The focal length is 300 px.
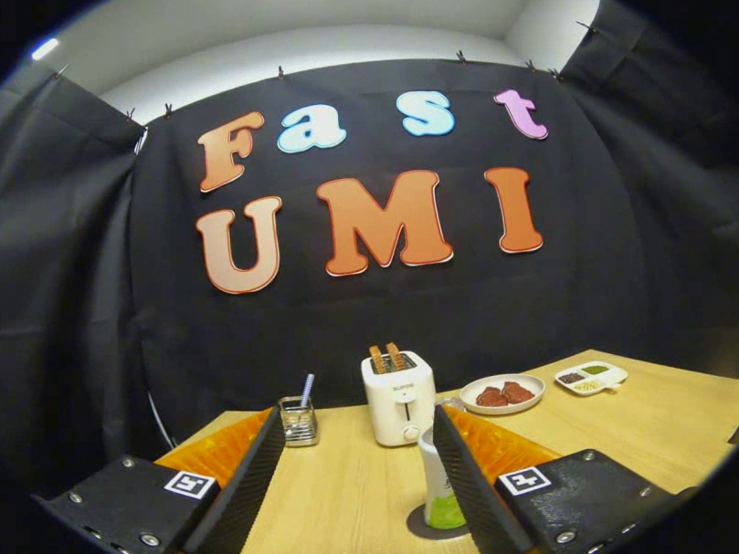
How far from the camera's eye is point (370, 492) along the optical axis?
0.268 meters

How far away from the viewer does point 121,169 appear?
0.745 metres

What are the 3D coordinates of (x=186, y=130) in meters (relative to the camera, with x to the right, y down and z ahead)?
(-0.673, -0.641, 0.833)

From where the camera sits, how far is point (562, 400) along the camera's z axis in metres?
0.439

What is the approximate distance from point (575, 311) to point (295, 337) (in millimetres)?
798

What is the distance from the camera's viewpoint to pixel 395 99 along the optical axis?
80.5 centimetres

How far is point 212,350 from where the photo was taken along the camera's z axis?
2.345 feet

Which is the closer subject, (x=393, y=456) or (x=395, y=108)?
(x=393, y=456)

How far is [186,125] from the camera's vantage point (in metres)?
0.838

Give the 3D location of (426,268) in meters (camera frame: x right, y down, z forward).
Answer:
(0.139, -0.024, 0.724)

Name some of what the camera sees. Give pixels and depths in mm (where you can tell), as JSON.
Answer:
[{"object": "striped straw", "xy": [307, 391], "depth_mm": 534}, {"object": "dark round coaster", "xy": [424, 530]}]

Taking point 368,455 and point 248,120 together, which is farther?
point 248,120

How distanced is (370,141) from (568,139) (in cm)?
73.7

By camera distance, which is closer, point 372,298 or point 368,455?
point 368,455

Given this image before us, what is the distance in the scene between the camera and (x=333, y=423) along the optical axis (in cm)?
53.3

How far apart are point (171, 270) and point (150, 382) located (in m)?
0.394

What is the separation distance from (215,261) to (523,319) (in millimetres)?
854

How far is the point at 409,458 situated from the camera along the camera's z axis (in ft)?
1.121
